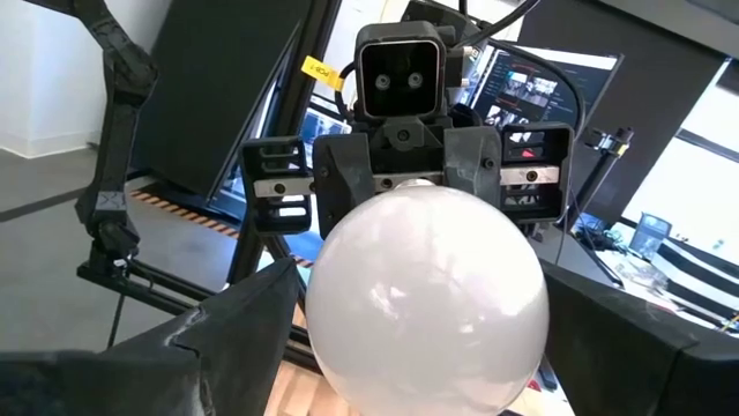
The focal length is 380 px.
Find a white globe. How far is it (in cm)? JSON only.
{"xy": [427, 312], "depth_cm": 7.9}
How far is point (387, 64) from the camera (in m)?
0.200
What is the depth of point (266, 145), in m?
0.212
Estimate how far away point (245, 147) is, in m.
0.211
